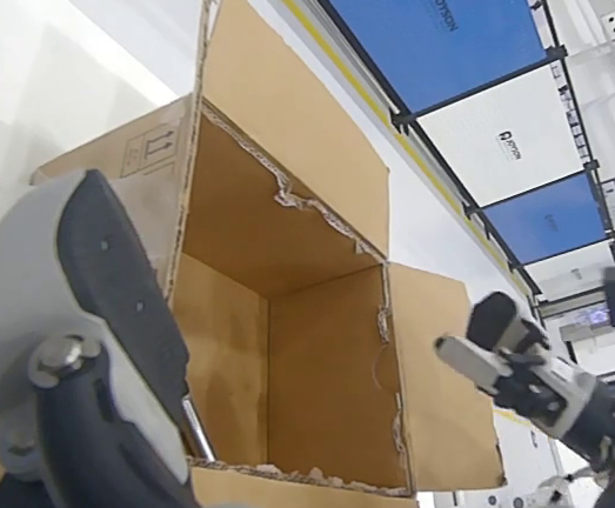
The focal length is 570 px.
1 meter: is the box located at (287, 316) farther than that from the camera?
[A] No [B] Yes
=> [A]
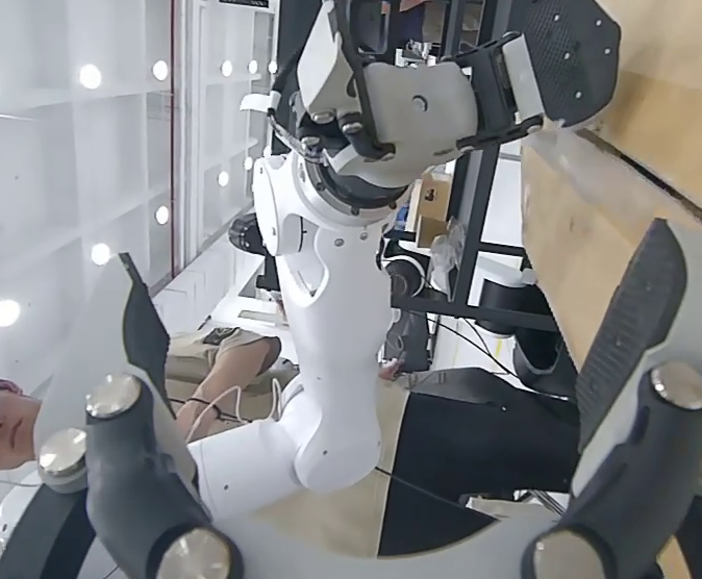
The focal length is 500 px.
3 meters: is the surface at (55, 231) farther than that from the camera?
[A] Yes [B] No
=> [A]
